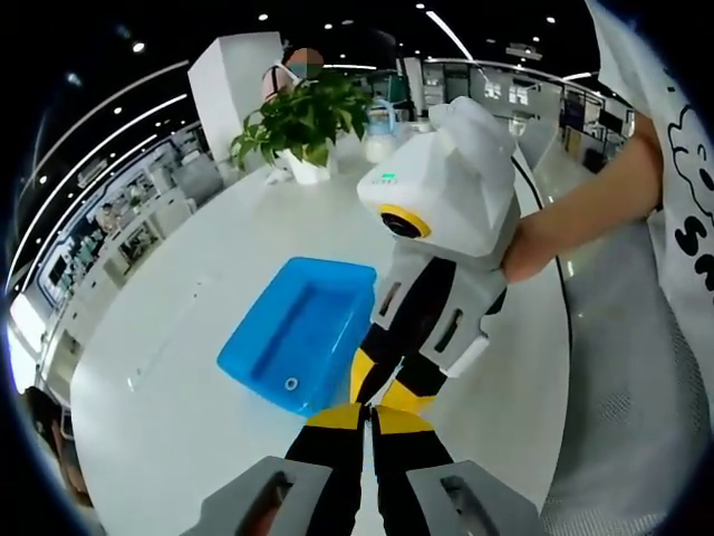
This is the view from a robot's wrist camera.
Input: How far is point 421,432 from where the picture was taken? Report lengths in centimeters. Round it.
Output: 8
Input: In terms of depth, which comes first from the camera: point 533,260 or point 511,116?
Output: point 533,260
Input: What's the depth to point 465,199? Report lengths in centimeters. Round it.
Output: 9
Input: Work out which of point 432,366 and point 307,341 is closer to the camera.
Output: point 432,366
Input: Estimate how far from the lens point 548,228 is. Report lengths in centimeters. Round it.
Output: 13
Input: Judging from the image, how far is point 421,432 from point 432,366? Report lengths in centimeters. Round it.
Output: 6
